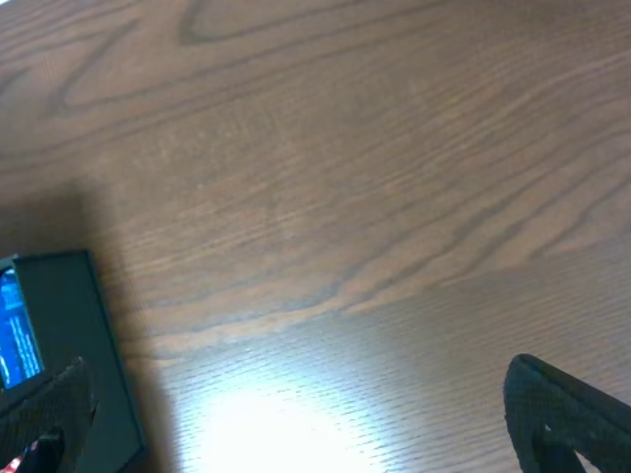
Pixel column 626, row 184 sits 12.2 inches from the camera.
Pixel column 228, row 402 sits 13.8 inches from the camera.
Pixel column 296, row 294 sits 13.4 inches from the camera.
Pixel column 37, row 308 sits 11.6 inches from the camera.
Pixel column 537, row 444 sits 3.2 inches from the camera.
Pixel column 396, row 372 sits 13.2 inches from the camera.
Measured in 3D, the distance from pixel column 296, row 294 to pixel column 37, row 308 is 7.5 inches.
